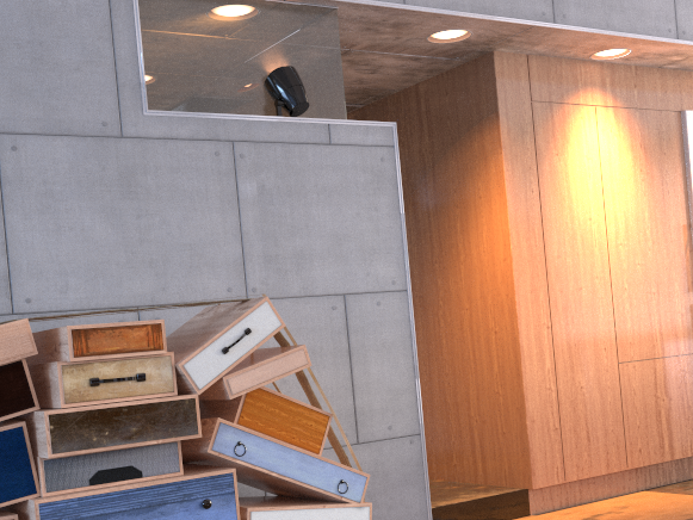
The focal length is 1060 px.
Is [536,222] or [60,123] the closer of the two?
[60,123]

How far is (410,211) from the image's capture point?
694 centimetres

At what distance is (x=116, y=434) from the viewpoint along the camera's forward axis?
344 cm

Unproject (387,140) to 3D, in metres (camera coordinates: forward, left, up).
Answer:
(5.13, -0.20, 0.57)

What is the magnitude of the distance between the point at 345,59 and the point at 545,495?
2.79 meters

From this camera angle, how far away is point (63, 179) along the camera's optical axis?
168 inches

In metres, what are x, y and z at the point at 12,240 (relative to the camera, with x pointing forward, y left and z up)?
(4.13, 1.28, 0.07)

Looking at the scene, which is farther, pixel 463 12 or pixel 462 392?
pixel 462 392

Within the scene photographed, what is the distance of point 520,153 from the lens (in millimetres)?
6238

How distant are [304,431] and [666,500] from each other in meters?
3.11

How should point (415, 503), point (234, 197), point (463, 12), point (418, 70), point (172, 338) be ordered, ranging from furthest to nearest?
point (418, 70), point (463, 12), point (415, 503), point (234, 197), point (172, 338)

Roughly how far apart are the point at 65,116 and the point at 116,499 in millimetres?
1632

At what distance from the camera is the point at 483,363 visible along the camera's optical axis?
6353 mm

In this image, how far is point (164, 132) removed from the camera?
4515 mm

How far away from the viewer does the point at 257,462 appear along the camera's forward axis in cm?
375

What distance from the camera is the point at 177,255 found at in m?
4.48

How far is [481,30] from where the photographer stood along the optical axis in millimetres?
5780

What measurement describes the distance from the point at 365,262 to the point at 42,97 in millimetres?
1607

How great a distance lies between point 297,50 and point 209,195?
905 mm

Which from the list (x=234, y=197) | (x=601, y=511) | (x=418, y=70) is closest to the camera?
(x=234, y=197)

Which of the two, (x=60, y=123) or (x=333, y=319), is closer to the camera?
(x=60, y=123)

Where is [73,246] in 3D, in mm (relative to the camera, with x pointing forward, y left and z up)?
(4247, 1081, 51)

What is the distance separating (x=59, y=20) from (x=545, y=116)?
310 cm
